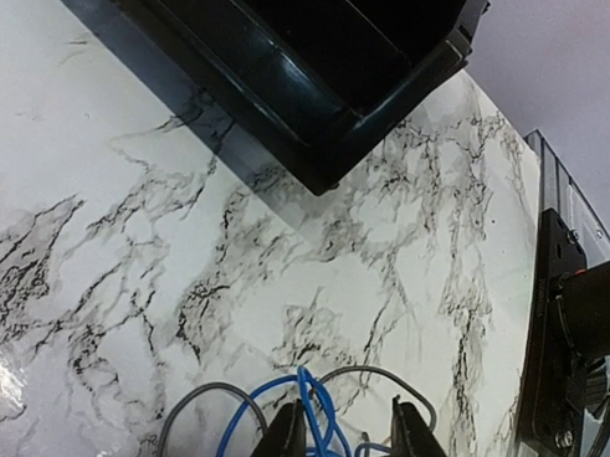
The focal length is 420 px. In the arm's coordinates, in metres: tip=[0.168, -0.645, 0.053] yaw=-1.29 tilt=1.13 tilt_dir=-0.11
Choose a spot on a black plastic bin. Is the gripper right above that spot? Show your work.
Black plastic bin: pixel (321, 14)
Spot straight below the gripper: (275, 424)
Error right in the image ≈ 0.008 m
Error up in the image ≈ 0.214 m
Image right, in the arm's axes = (cos(yaw), sin(yaw)) = (cos(-1.29), sin(-1.29)) = (0.277, -0.961)
Image up, in the arm's axes = (-sin(yaw), cos(yaw)) = (0.961, 0.277)
Move = error right × image right + error up × image up = 0.008 × (0.277, -0.961) + 0.214 × (0.961, 0.277) = (0.208, 0.052) m
Target = tip + move = (0.168, -0.645) + (0.208, 0.052) = (0.376, -0.593) m
Distance to move = √(0.208² + 0.052²) = 0.214 m
Lined up (within 0.02 m)? 0.214 ≥ 0.02, so no
